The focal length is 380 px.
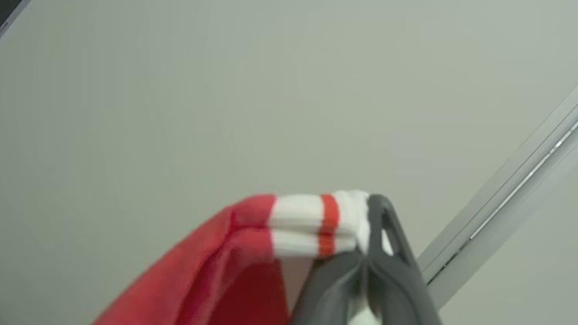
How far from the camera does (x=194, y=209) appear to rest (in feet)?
2.190

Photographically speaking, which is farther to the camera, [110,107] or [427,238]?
[110,107]

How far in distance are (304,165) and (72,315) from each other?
18.85 inches

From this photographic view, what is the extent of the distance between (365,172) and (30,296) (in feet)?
2.096

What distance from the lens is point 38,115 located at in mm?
830

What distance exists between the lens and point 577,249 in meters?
0.442

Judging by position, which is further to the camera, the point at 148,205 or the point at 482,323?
the point at 148,205

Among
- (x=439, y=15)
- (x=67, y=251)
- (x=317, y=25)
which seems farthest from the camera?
(x=67, y=251)

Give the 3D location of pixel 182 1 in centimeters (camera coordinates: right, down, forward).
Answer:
(-19.5, -30.3, 77.4)

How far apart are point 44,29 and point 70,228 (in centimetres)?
42.4

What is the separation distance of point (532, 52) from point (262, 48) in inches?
17.50

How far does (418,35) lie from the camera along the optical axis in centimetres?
59.2

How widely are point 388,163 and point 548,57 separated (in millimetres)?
292

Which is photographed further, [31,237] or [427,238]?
[31,237]

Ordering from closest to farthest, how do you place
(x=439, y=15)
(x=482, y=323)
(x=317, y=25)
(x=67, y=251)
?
(x=482, y=323)
(x=439, y=15)
(x=317, y=25)
(x=67, y=251)

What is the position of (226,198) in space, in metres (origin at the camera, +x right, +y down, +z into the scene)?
(-0.099, 0.059, 0.649)

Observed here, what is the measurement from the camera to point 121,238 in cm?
70.3

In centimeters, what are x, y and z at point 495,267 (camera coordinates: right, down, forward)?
(28.8, 14.8, 48.0)

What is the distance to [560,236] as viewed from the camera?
455mm

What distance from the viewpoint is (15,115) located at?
854 mm

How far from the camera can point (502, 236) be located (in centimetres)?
48.5

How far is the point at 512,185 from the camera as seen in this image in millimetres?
490

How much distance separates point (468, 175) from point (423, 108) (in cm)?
12.6
